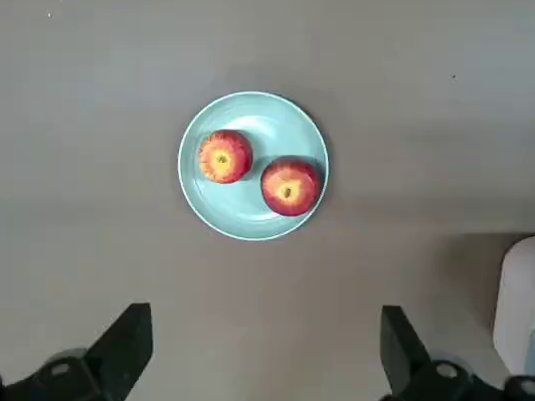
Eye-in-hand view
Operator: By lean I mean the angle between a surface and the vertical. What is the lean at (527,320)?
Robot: 13°
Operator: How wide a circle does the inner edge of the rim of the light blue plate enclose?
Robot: 0.19 m
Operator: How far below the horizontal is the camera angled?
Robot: 76°
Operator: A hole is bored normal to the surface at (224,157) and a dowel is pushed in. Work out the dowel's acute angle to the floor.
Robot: 87°
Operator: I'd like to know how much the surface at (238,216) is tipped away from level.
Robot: 13°
